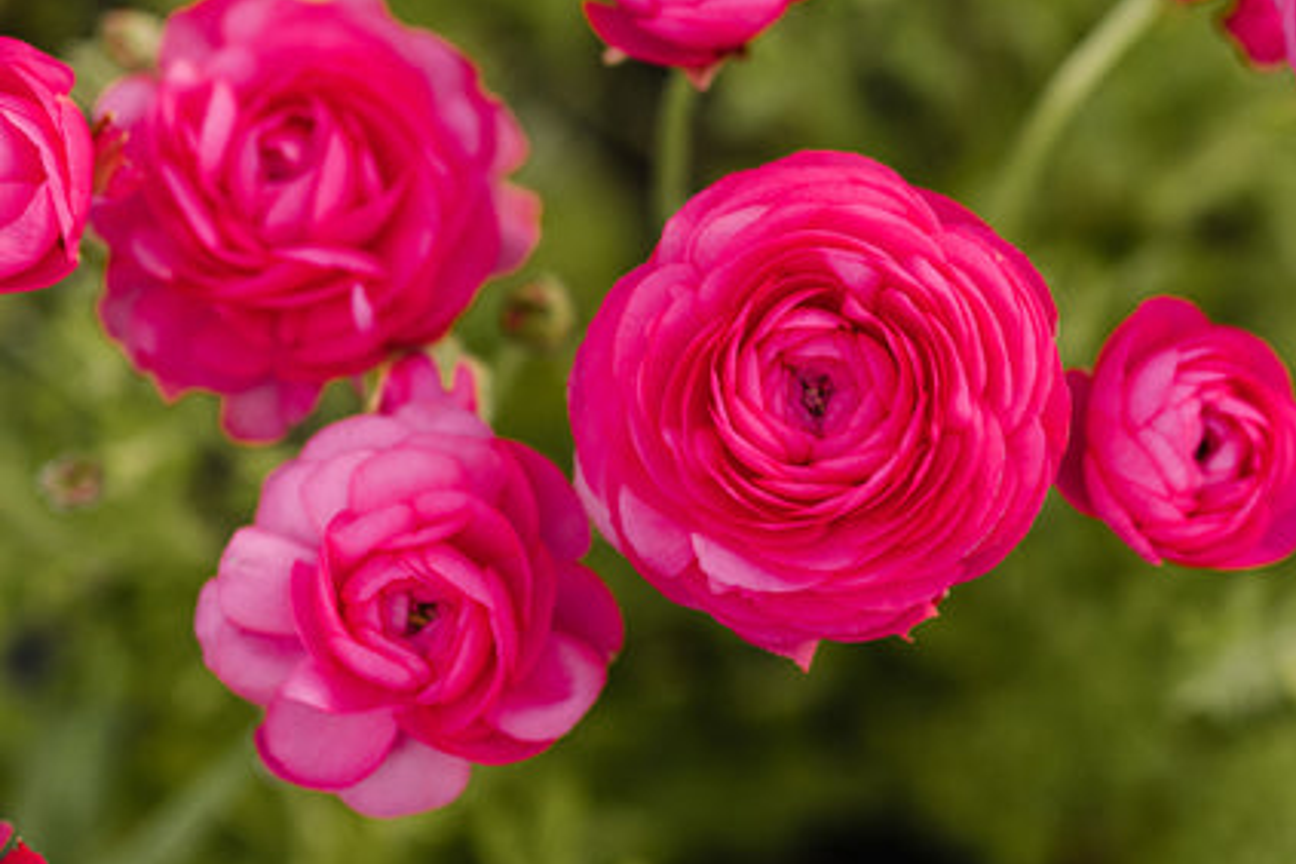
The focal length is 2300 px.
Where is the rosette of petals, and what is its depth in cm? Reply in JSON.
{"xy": [819, 405], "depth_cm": 29.1}
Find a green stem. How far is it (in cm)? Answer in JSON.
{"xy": [1070, 99], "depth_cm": 37.0}
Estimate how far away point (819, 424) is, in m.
0.288
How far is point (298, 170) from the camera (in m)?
0.306
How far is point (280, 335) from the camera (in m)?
0.302
